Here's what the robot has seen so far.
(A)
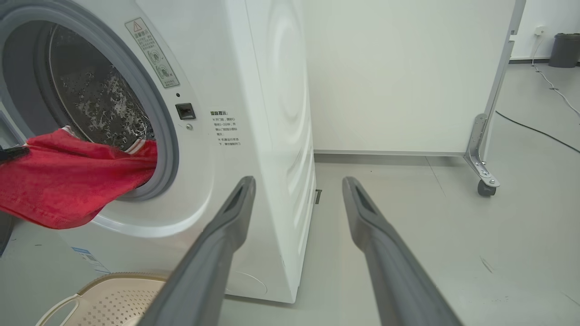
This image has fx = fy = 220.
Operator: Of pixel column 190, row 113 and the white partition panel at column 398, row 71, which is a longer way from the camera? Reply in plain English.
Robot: My answer is the white partition panel at column 398, row 71.
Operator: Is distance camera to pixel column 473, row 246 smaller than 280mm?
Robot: no
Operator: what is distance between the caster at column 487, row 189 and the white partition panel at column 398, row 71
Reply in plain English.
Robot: Roughly 480mm in a straight line.
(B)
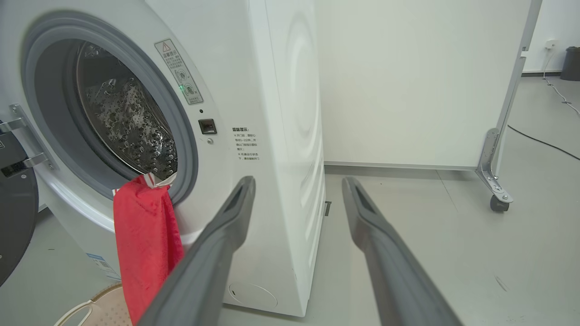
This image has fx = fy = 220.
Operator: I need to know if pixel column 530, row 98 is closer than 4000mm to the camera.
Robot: yes
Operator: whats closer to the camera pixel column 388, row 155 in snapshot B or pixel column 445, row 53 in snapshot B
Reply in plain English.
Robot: Going with pixel column 445, row 53 in snapshot B.
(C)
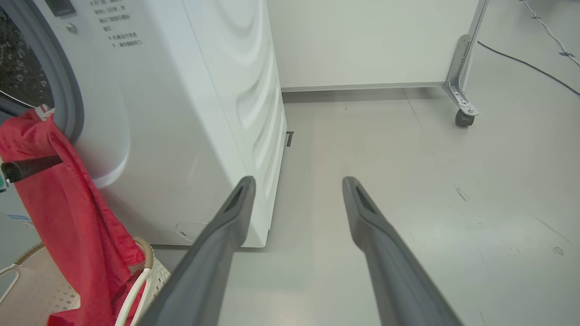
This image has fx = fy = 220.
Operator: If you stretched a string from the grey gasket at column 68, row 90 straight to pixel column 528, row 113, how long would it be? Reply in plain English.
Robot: That's roughly 1140mm.
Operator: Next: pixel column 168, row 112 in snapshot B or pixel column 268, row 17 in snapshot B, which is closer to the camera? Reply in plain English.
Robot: It looks like pixel column 268, row 17 in snapshot B is nearer.
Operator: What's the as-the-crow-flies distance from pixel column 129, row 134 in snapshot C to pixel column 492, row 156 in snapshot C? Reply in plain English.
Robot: I'd say 815mm.
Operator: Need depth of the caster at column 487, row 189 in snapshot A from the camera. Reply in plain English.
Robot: It's roughly 693mm from the lens.
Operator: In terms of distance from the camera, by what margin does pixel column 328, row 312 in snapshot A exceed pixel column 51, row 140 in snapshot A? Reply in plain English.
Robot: It's 179mm farther away.
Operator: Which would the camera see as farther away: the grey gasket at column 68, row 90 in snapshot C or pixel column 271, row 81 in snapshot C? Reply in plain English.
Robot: Pixel column 271, row 81 in snapshot C is deeper.
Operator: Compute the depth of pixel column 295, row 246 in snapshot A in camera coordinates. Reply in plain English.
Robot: Roughly 495mm from the viewpoint.
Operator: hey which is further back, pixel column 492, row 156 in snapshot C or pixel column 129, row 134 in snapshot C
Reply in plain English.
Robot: Pixel column 492, row 156 in snapshot C sits farther back.
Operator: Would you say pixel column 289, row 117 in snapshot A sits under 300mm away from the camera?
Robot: no
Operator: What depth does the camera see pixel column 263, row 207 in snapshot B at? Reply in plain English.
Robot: Close to 329mm.
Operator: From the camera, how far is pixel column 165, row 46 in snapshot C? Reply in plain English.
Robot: The camera is 189mm from pixel column 165, row 46 in snapshot C.
